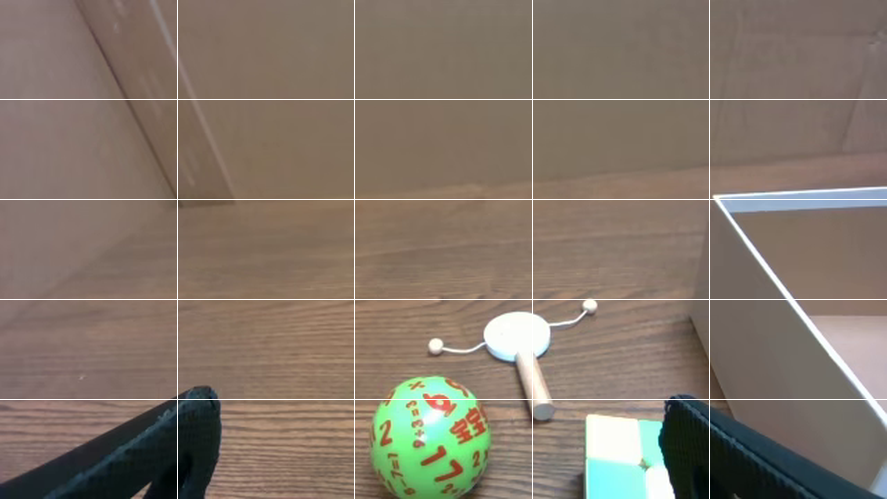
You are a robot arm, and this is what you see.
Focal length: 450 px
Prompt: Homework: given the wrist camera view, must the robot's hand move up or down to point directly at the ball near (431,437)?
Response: In the picture, down.

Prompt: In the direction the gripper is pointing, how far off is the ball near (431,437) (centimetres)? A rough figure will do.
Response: 8cm more.

